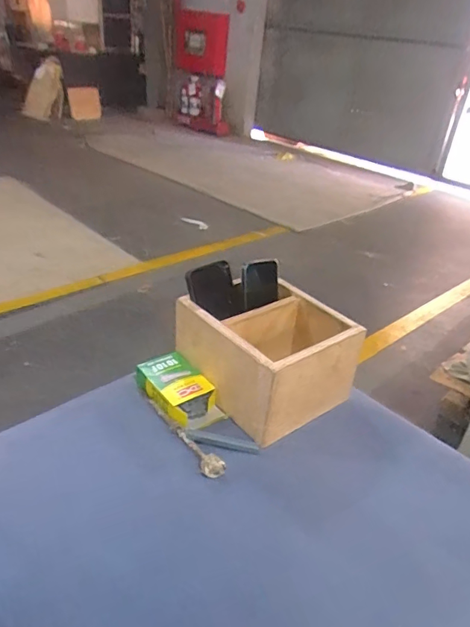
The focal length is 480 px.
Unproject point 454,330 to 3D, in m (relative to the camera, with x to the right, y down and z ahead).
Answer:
(1.142, 0.086, 2.483)

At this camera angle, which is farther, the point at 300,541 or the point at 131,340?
the point at 131,340

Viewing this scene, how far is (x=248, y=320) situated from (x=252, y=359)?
11.5 cm

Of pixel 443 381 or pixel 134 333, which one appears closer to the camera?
pixel 443 381

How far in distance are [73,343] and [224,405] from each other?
1583 mm

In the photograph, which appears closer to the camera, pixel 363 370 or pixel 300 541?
pixel 300 541

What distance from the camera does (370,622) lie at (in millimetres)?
462

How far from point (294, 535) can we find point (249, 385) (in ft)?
0.624

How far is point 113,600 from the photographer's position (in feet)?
1.469

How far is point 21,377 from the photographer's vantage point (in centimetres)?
196.2

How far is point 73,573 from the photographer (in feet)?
1.513

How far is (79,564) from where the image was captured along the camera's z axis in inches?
18.46

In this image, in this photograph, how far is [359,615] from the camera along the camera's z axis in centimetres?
46.7

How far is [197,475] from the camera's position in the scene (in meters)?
0.596

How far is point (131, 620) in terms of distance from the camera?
17.26 inches

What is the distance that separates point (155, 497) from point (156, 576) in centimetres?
9.4

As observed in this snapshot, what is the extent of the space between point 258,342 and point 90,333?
160.2cm

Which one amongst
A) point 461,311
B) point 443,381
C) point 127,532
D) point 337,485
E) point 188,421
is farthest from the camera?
point 461,311

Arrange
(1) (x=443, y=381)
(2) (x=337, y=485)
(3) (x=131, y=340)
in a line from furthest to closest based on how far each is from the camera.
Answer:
(3) (x=131, y=340) → (1) (x=443, y=381) → (2) (x=337, y=485)

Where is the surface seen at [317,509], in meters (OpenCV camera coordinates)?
(0.098, 0.233, 0.567)

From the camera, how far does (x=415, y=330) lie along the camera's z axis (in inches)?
97.06

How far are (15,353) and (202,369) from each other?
1.558 meters

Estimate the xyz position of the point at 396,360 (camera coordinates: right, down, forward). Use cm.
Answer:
(76.4, 22.4, 225.8)
